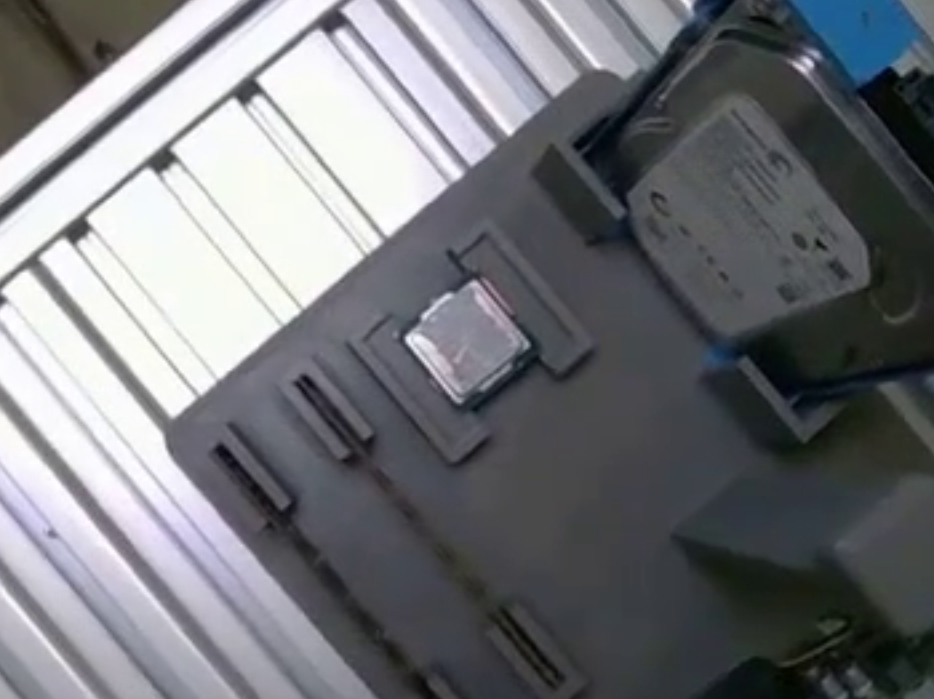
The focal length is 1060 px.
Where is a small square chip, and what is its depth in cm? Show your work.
Location: (465, 340)
Edges: (435, 300), (499, 382)
Size in the image = sqrt((499 - 435)^2 + (382 - 300)^2) = 104 px
Real size ≈ 3.5 cm
Depth = focal length * real size / size in the image = 1060 * 3.5 / 104 = 35.7 cm
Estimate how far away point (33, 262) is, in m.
0.38
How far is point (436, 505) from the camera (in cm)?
36.9
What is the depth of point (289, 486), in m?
0.37
